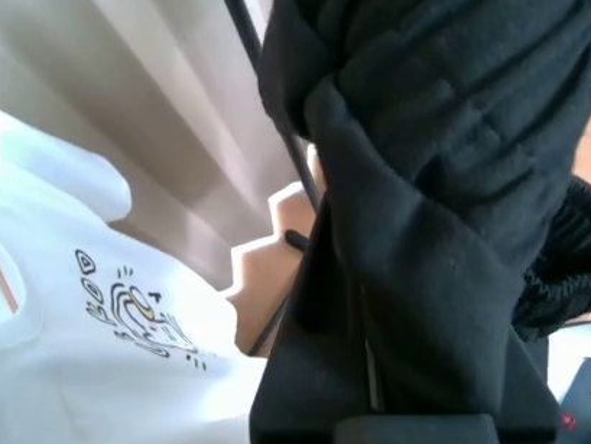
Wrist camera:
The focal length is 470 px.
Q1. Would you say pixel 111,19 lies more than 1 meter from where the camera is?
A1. no

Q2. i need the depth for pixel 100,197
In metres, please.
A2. 0.580 meters

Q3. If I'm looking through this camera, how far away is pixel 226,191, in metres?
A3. 1.154 meters

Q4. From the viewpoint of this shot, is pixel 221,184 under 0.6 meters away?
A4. no

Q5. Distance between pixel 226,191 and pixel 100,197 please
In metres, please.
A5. 0.579 meters

